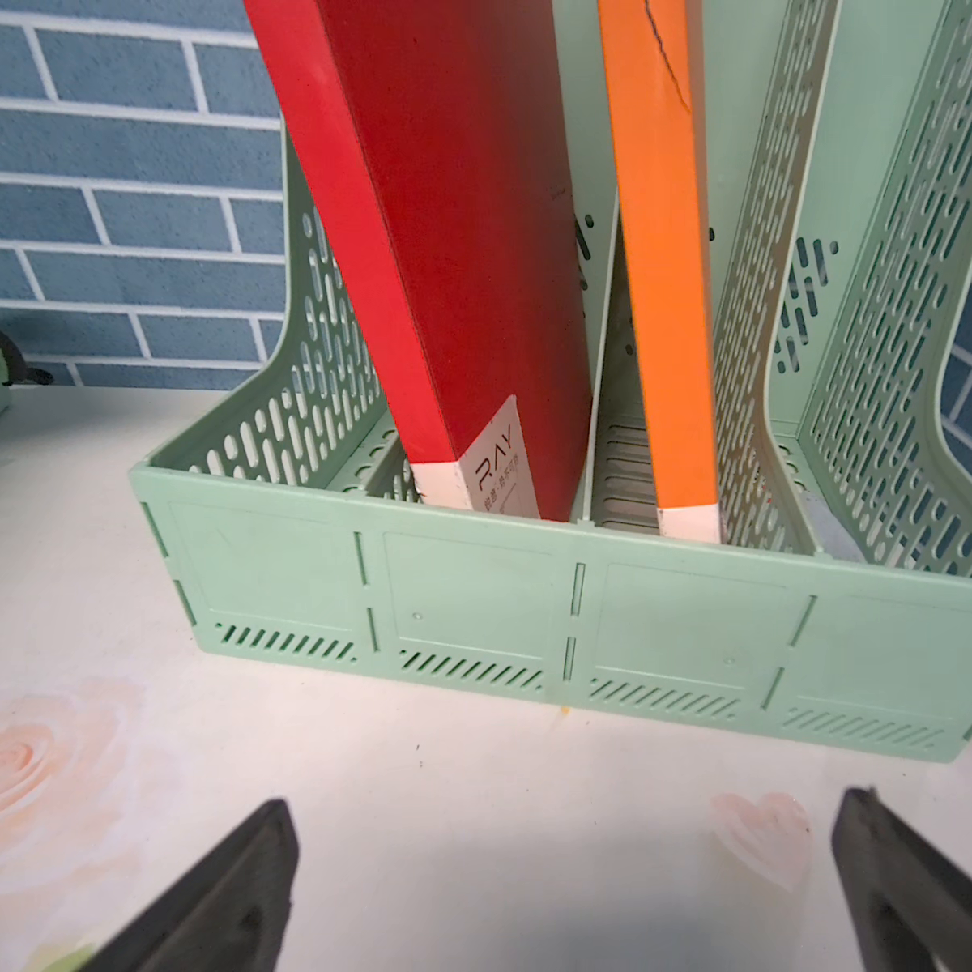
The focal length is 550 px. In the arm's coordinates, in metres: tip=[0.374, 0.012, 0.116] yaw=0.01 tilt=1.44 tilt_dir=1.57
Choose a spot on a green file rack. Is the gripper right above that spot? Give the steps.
Green file rack: at (607, 622)
Going straight down, the gripper lands: below the picture
Offset right in the picture ≈ 0.026 m
Offset up in the picture ≈ 0.098 m
Picture right, in the arm's axes = (cos(yaw), sin(yaw)) = (cos(0.01), sin(0.01)) = (1.000, 0.010)
Picture up, in the arm's axes = (-sin(yaw), cos(yaw)) = (-0.010, 1.000)
Move = offset right · picture right + offset up · picture up = 0.026 · (1.000, 0.010) + 0.098 · (-0.010, 1.000) = (0.025, 0.098) m
Goal = tip + move = (0.374, 0.012) + (0.025, 0.098) = (0.399, 0.110) m
Distance to move = √(0.025² + 0.098²) = 0.101 m
Lined up (within 0.02 m)? 0.101 ≥ 0.02, so no
